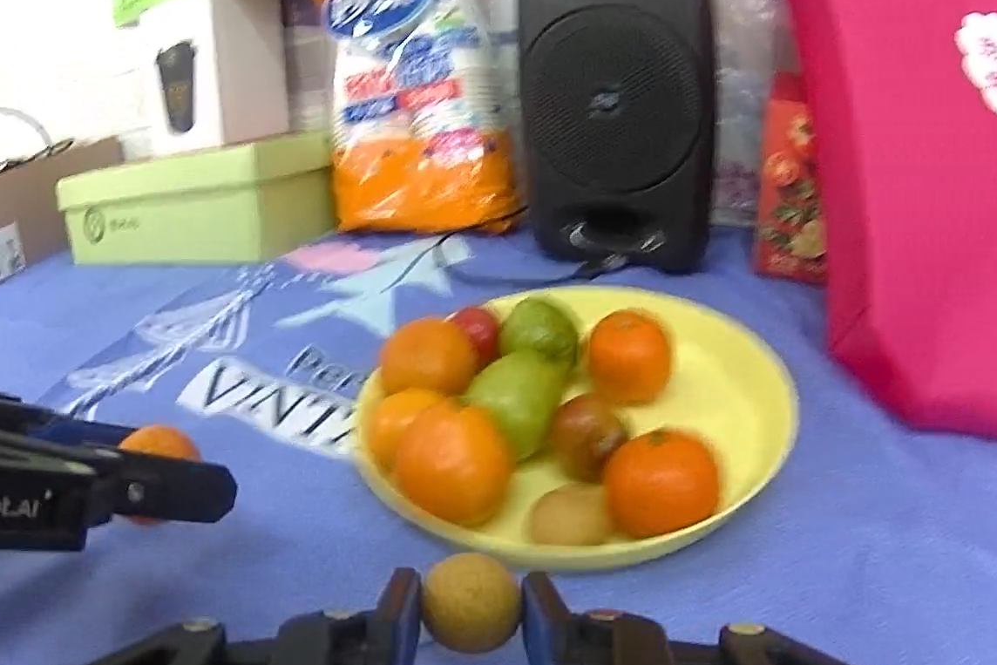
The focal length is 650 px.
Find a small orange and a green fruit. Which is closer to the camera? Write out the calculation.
Small orange: pixel (661, 480), depth ≈ 19.9 cm
Green fruit: pixel (520, 390), depth ≈ 24.2 cm
Compare the depths: 19.9 < 24.2
Answer: small orange
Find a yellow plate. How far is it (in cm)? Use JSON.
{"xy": [729, 390], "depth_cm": 27.8}
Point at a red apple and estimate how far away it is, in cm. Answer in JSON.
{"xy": [482, 327], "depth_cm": 30.1}
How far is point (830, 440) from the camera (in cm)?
24.3
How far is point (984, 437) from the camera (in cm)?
22.9
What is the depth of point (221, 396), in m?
0.314
